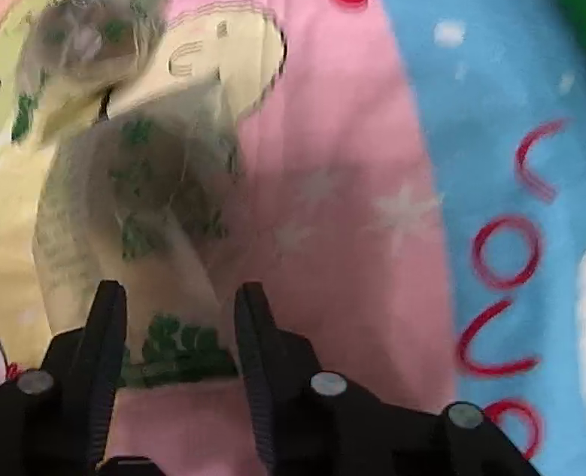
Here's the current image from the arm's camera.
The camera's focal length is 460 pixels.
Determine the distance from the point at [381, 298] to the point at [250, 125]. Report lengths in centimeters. About 8.9 cm apart.
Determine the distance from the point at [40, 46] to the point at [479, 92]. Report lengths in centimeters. About 19.1 cm apart.
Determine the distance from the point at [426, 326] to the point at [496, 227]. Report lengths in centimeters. About 3.7 cm apart.
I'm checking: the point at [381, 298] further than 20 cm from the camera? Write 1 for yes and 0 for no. 0
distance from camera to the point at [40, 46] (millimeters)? Roughly 178 mm from the viewpoint.
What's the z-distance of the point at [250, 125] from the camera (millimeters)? I'd say 183 mm.
